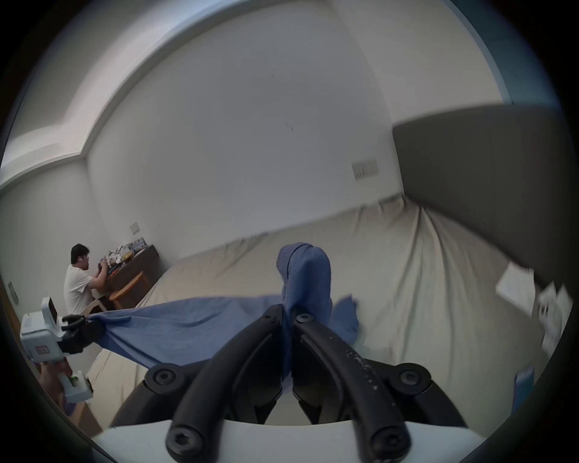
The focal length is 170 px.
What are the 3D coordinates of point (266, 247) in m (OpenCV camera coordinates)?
(-0.136, 0.094, 1.002)

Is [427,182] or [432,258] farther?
[427,182]

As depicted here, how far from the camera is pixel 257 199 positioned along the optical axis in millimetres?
1142

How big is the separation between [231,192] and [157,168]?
74.5 centimetres

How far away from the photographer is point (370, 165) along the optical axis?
985 mm

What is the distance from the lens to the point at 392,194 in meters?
1.040

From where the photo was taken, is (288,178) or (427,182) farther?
(288,178)

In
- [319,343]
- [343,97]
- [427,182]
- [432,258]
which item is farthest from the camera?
[343,97]

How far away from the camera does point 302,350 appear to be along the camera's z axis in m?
0.073

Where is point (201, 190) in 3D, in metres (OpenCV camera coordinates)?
(-0.655, -0.310, 1.140)

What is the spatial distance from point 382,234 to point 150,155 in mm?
1765

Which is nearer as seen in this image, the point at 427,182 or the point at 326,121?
the point at 427,182

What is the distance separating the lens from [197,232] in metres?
1.289

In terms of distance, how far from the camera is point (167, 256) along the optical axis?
1433mm

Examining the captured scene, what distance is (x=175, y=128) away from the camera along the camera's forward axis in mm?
951

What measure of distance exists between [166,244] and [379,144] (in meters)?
1.959

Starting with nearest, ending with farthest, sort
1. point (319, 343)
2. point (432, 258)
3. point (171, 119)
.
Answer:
point (319, 343), point (432, 258), point (171, 119)

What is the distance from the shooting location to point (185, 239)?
132.8 centimetres

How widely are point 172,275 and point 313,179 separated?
1.261 m

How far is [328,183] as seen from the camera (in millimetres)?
1061

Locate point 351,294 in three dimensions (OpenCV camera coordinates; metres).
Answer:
(0.187, 0.189, 0.481)

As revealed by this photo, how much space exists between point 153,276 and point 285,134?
1772 mm

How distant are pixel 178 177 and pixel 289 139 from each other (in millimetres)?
885
